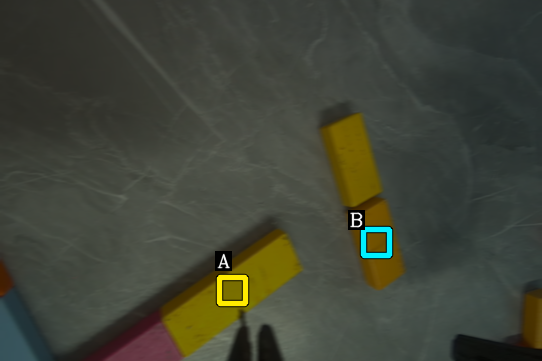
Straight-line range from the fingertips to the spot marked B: 160 millimetres.
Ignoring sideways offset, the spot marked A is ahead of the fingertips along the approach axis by 75 millimetres.
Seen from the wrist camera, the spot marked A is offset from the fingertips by 16 millimetres left.
